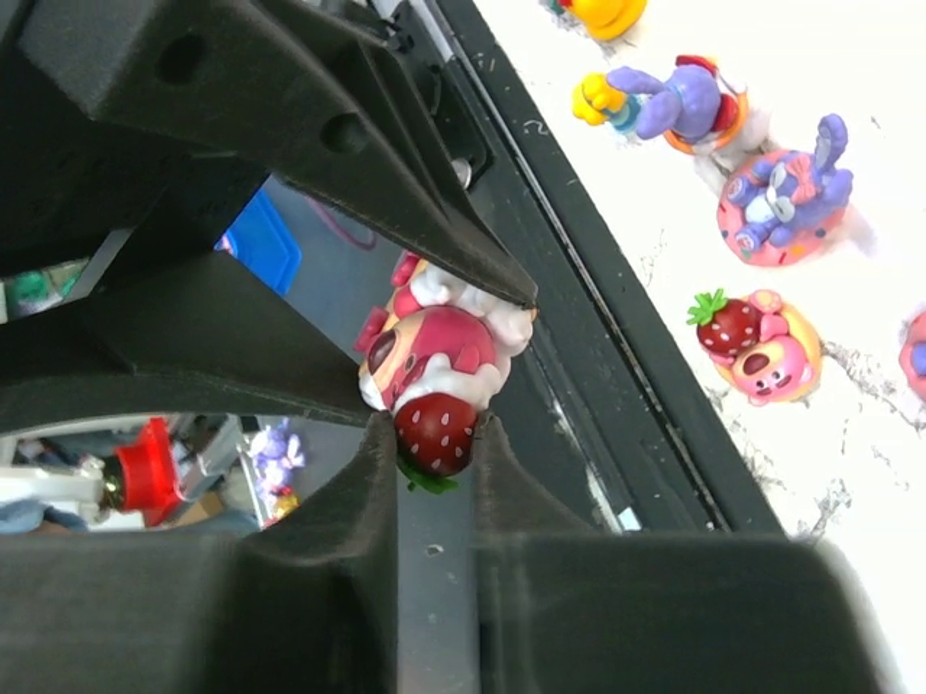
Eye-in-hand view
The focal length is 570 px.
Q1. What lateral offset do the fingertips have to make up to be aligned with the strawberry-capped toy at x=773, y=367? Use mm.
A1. right: 162 millimetres

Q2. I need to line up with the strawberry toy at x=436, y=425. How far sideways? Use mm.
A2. left: 1 millimetre

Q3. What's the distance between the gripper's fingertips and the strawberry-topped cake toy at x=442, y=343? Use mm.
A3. 23 millimetres

